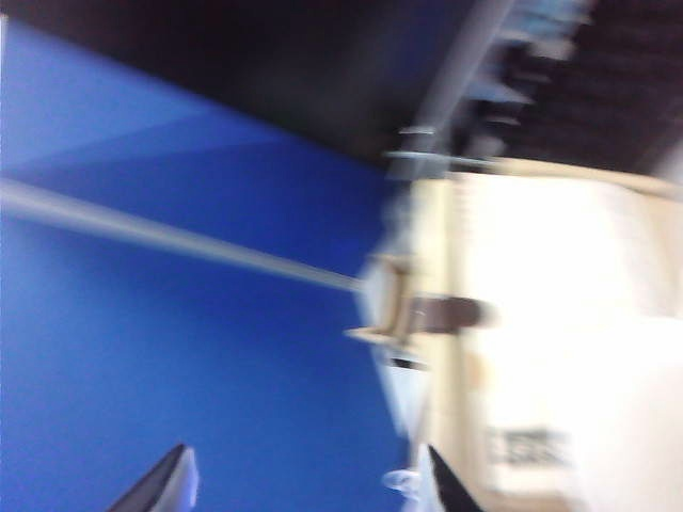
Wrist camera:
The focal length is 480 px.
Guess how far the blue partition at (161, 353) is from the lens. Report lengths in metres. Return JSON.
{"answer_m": 0.420}
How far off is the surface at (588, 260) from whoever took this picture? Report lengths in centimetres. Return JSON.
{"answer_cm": 25.6}
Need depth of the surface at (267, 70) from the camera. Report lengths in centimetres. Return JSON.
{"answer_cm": 26.8}
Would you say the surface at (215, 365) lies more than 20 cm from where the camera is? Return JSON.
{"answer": true}
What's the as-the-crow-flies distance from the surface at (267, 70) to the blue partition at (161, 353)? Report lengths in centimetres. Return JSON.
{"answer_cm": 26.7}
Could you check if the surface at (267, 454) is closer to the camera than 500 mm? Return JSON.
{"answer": true}
